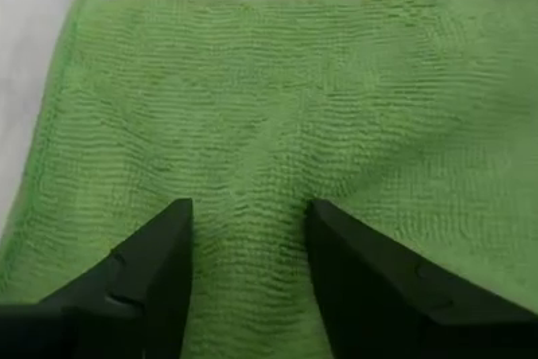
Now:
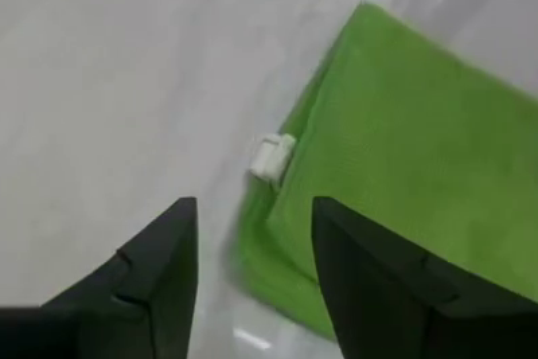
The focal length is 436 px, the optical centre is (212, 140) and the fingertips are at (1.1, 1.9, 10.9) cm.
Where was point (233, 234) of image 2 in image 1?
out of view
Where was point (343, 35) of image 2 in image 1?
[57, 54]
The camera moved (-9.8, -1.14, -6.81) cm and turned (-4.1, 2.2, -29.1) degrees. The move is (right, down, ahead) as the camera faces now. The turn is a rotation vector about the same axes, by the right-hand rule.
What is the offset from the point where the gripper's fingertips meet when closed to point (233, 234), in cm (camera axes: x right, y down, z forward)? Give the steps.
Match in image 1: out of view, so can't triangulate
Depth by eye ≈ 17.0 cm
Right of the camera = (x - centre x) · depth / focal length = (233 - 212) · 17.0 / 436 = 0.8 cm
Down from the camera = (y - centre y) · depth / focal length = (234 - 140) · 17.0 / 436 = 3.7 cm
From the fingertips = (right, down, depth) - fingertips = (0.8, 3.7, 17.0) - (1.1, 1.9, 10.9) = (-0.3, 1.8, 6.1) cm
If I closed now, would that point be between the fingertips? no
